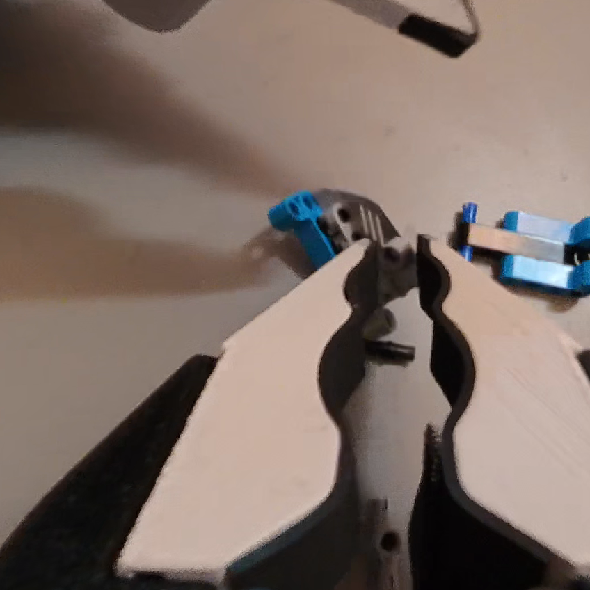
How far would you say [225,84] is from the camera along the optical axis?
19.6 centimetres

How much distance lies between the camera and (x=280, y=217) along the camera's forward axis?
163mm

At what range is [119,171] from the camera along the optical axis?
0.186 m

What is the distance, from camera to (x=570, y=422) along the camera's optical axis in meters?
0.075

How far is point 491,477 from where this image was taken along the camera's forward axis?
0.227 feet

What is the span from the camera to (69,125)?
190mm

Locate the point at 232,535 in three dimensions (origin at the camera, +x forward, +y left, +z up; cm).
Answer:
(6.9, 0.6, -2.9)

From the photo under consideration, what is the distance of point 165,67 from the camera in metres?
0.197

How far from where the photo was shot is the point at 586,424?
0.074m

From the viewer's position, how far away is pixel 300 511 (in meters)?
0.070
